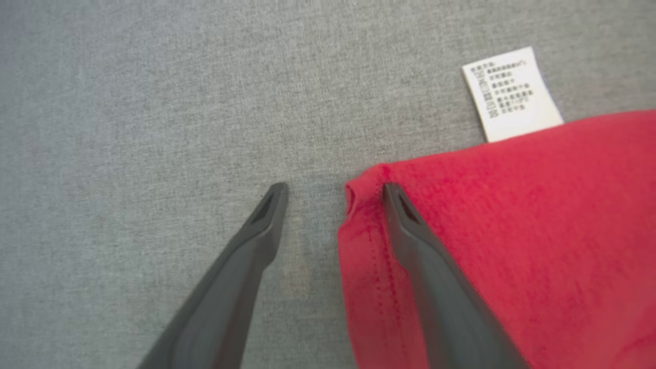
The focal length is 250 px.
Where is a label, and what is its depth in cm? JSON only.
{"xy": [512, 92], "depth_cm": 9.1}
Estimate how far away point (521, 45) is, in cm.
9.3
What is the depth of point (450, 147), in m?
0.094
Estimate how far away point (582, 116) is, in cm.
8.9
